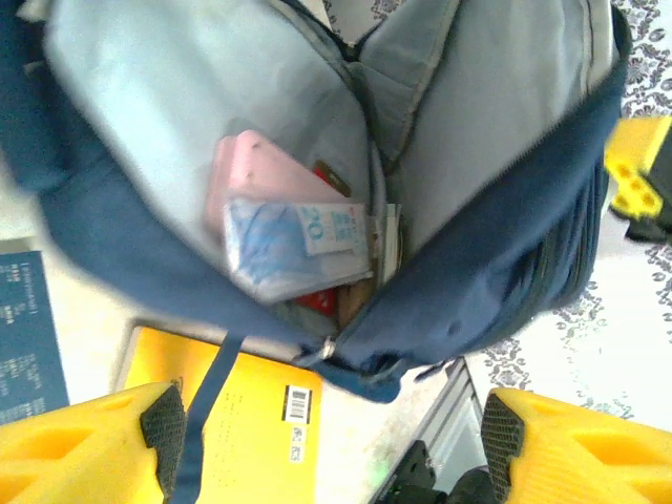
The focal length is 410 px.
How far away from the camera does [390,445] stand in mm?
538

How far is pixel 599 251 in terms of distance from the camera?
1.898 feet

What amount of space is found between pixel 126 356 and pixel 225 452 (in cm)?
11.4

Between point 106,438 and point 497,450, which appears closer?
point 106,438

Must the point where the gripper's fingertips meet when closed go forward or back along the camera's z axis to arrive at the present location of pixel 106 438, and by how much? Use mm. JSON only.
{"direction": "back", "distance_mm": 28}

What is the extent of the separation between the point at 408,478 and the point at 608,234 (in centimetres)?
42.8

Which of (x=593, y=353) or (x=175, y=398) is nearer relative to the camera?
(x=175, y=398)

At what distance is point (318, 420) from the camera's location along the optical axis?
0.43 meters

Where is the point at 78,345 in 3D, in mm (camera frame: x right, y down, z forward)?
(-177, 64, 289)

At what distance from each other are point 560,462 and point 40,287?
0.997 feet

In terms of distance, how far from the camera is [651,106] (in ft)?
1.65

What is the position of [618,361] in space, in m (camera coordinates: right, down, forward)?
(0.430, 0.157, 0.605)

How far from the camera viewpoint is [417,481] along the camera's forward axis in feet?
1.81

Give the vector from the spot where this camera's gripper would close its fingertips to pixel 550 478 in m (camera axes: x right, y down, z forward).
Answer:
(0.035, 0.002, -0.027)

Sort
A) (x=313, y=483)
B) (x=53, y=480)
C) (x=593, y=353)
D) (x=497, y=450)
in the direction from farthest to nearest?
(x=593, y=353), (x=313, y=483), (x=497, y=450), (x=53, y=480)

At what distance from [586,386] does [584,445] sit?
700 millimetres

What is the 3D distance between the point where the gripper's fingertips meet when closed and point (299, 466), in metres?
0.35

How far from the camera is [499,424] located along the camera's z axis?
0.281ft

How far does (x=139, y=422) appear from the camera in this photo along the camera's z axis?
0.246ft

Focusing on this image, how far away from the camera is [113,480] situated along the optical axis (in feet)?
0.22

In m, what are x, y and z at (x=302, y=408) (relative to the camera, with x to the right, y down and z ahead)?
(-0.026, 0.155, 0.416)

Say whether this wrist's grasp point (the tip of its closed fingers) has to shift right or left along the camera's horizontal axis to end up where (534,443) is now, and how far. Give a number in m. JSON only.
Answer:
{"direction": "right", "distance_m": 0.035}

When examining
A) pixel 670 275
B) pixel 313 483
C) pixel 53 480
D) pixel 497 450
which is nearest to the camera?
pixel 53 480

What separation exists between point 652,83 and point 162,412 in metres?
0.64

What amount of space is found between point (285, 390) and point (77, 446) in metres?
0.35

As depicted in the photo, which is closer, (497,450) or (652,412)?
(497,450)

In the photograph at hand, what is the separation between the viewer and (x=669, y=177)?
0.768 feet
